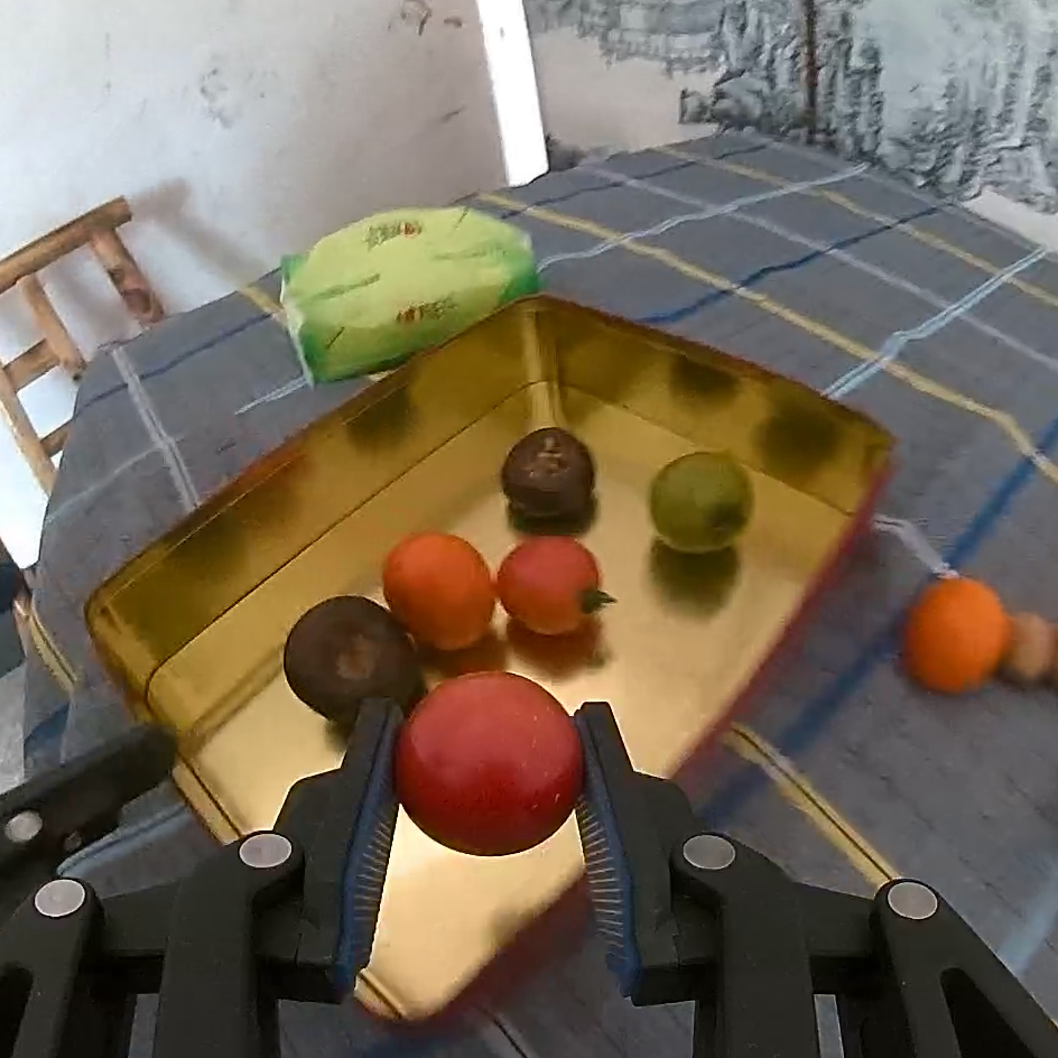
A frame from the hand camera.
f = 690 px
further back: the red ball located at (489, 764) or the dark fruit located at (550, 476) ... dark fruit
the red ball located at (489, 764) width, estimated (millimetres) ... 29
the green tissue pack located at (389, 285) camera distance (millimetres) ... 334
